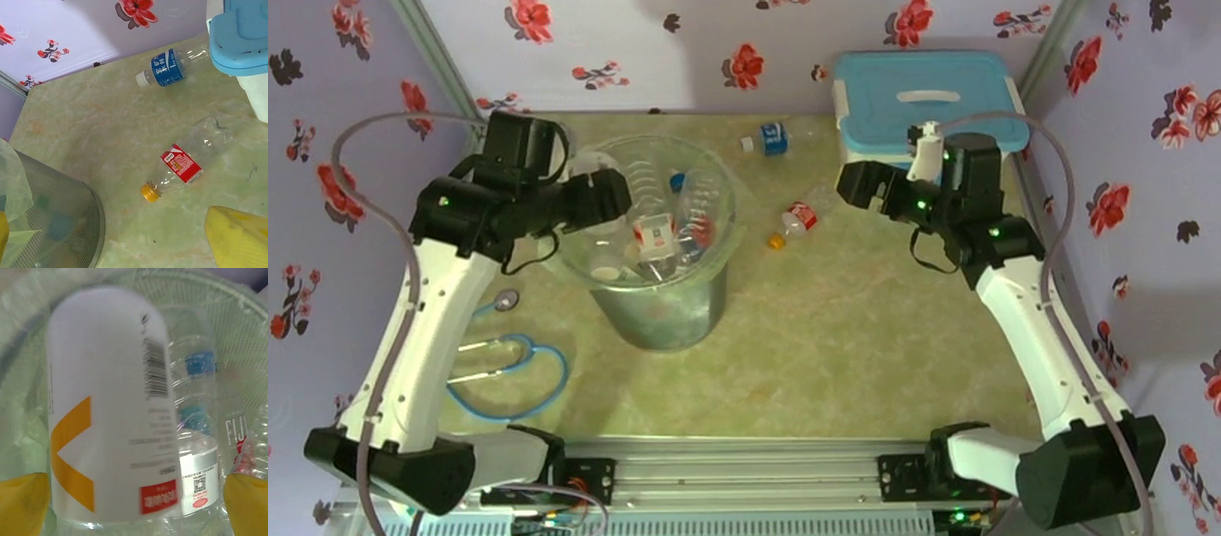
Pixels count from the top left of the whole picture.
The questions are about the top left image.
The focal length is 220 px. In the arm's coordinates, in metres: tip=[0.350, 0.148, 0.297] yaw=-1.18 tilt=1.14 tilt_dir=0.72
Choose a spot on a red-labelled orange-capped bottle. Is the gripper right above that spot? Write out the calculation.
Red-labelled orange-capped bottle: pixel (186, 162)
Spot straight below the gripper: (233, 258)
Offset right in the picture ≈ -0.012 m
Offset up in the picture ≈ 0.120 m
Picture right, in the arm's axes = (cos(yaw), sin(yaw)) = (cos(-1.18), sin(-1.18)) = (0.381, -0.925)
Picture up, in the arm's axes = (-sin(yaw), cos(yaw)) = (0.925, 0.381)
Move = offset right * picture right + offset up * picture up = -0.012 * (0.381, -0.925) + 0.120 * (0.925, 0.381) = (0.106, 0.057) m
Target = tip + move = (0.350, 0.148) + (0.106, 0.057) = (0.456, 0.205) m
Length of the move = sqrt(0.106^2 + 0.057^2) = 0.120 m
Lined up (within 0.02 m)? 0.120 >= 0.02, so no
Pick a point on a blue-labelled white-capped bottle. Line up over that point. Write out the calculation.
Blue-labelled white-capped bottle: pixel (167, 67)
Spot straight below the gripper: (233, 258)
Offset right in the picture ≈ 0.001 m
Offset up in the picture ≈ 0.311 m
Picture right, in the arm's axes = (cos(yaw), sin(yaw)) = (cos(-1.18), sin(-1.18)) = (0.381, -0.925)
Picture up, in the arm's axes = (-sin(yaw), cos(yaw)) = (0.925, 0.381)
Move = offset right * picture right + offset up * picture up = 0.001 * (0.381, -0.925) + 0.311 * (0.925, 0.381) = (0.288, 0.118) m
Target = tip + move = (0.350, 0.148) + (0.288, 0.118) = (0.638, 0.266) m
Length of the move = sqrt(0.288^2 + 0.118^2) = 0.311 m
Lined up before the move (within 0.02 m)? 0.311 >= 0.02, so no
